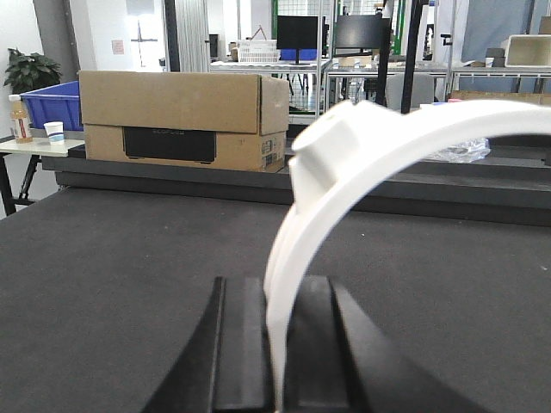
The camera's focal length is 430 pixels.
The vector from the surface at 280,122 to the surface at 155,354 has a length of 686 millimetres.
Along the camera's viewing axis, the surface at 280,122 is 1086 millimetres out.
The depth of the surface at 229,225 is 877 millimetres.
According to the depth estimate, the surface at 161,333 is 575 millimetres from the camera.
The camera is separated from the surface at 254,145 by 968 millimetres.
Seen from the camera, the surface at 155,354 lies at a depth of 539 millimetres.
